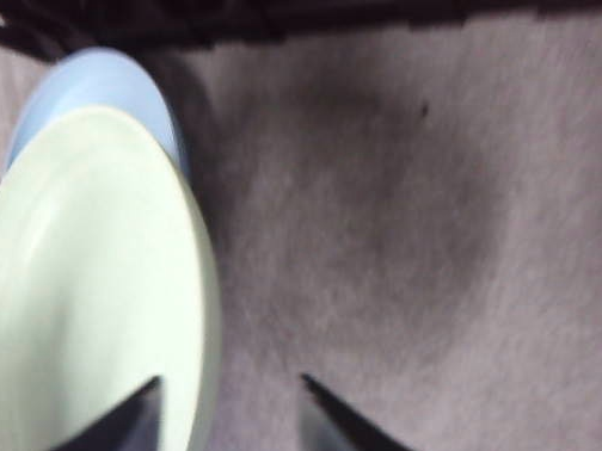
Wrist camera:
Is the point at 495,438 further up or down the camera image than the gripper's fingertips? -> Down.
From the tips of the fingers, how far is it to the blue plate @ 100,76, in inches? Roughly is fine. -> 12 in.
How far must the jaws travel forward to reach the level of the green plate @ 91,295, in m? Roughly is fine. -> 0.14 m.
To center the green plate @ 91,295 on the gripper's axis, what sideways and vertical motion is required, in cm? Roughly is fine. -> 7 cm to the left / 3 cm down.
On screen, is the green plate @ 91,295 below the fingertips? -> No.
